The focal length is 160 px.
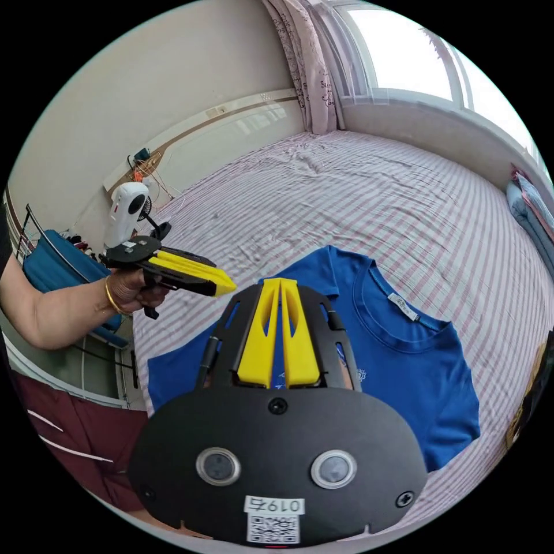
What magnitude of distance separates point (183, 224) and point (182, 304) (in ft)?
2.259

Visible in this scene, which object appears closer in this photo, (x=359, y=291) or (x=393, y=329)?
(x=393, y=329)

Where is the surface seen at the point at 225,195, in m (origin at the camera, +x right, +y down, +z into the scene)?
(-0.369, -0.596, 1.014)

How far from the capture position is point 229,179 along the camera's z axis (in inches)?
47.67

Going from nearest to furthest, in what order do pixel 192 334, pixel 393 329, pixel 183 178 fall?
pixel 393 329 → pixel 192 334 → pixel 183 178

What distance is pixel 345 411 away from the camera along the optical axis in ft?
0.136

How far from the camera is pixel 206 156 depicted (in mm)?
1265

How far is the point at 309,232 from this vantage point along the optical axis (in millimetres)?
591

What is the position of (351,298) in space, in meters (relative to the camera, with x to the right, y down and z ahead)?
(0.190, 0.045, 0.388)

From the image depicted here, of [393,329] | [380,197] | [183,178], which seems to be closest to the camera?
[393,329]

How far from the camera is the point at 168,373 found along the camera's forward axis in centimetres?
41.0

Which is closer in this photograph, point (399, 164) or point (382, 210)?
point (382, 210)

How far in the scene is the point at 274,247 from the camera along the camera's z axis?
23.58 inches

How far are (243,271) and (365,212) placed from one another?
526mm

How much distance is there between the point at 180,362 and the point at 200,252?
0.498 metres

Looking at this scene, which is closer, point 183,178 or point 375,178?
point 375,178

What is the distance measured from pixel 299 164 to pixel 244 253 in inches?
34.18

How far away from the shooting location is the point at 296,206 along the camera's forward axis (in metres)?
0.695

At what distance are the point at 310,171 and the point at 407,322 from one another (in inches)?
38.91

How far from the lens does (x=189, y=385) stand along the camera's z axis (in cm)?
37.2

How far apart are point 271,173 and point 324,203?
0.619 meters

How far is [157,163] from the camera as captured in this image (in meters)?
1.033

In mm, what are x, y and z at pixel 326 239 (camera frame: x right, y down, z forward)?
(174, -145, 550)
